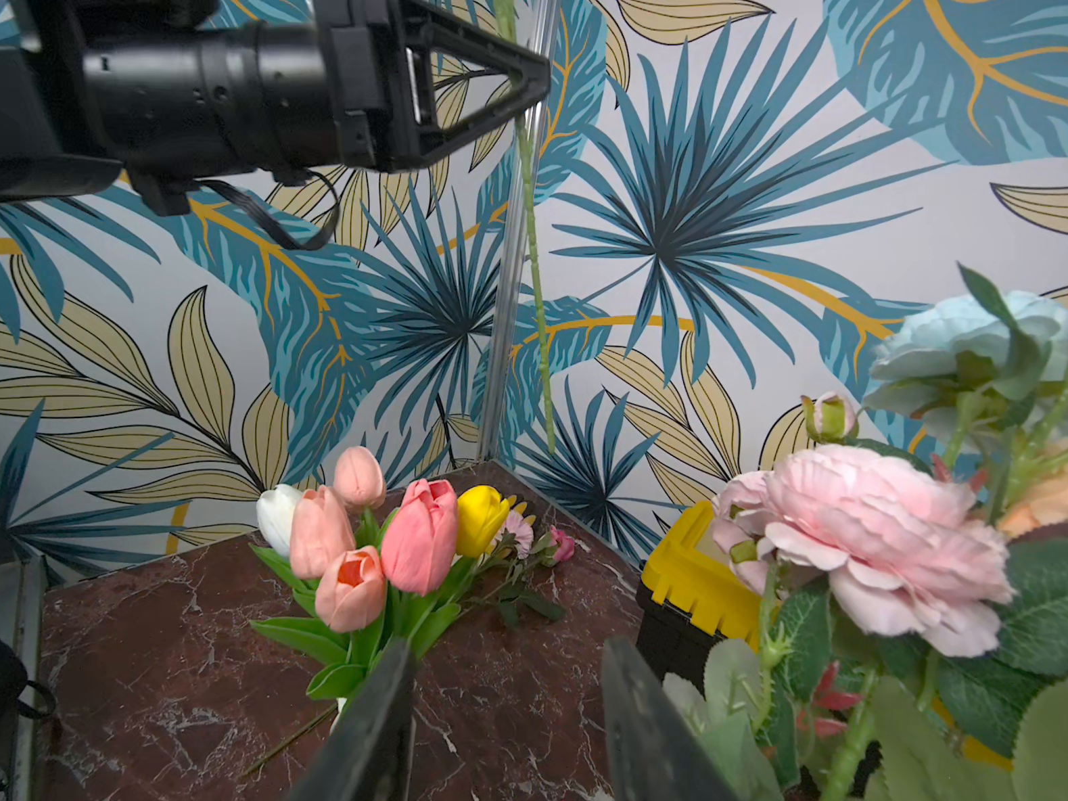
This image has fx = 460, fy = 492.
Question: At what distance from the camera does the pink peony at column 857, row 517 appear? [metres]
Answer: 0.151 metres

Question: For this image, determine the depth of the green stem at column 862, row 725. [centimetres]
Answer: 17.2 centimetres

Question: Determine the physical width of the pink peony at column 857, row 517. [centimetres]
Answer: 5.2 centimetres

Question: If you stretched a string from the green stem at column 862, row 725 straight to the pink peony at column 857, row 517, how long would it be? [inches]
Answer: 3.3 inches

